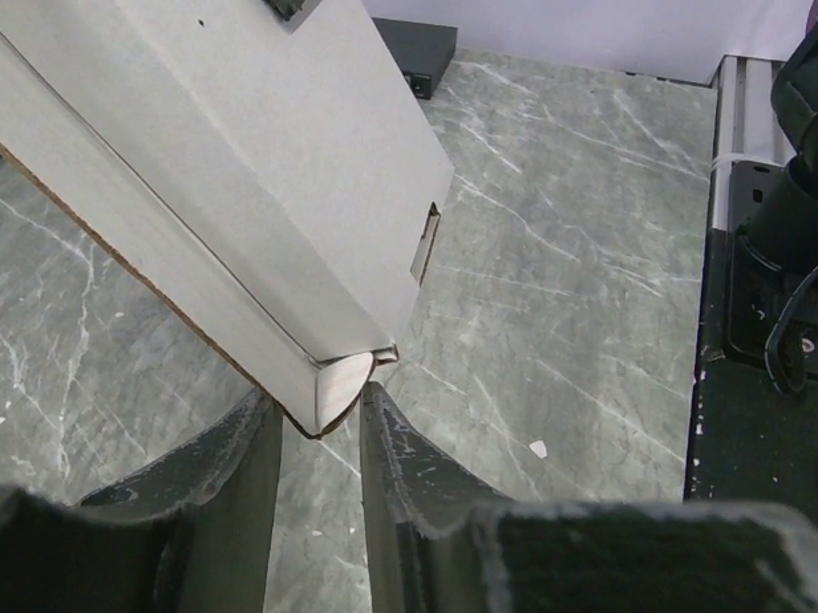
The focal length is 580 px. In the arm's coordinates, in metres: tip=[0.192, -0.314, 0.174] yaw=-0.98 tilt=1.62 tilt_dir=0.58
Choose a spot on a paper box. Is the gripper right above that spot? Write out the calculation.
Paper box: at (211, 122)
Spot straight below the gripper: (321, 389)
Offset right in the image ≈ -0.015 m
Offset up in the image ≈ 0.009 m
Image right, in the arm's axes = (cos(yaw), sin(yaw)) = (cos(-0.98), sin(-0.98)) = (0.557, -0.830)
Image up, in the arm's axes = (-sin(yaw), cos(yaw)) = (0.830, 0.557)
Move = offset right · image right + offset up · image up = -0.015 · (0.557, -0.830) + 0.009 · (0.830, 0.557) = (-0.001, 0.017) m
New position = tip + move = (0.192, -0.314) + (-0.001, 0.017) = (0.191, -0.297) m
Distance to move = √((-0.001)² + 0.017²) = 0.017 m
Lined up (within 0.02 m)? 0.017 < 0.02, so yes
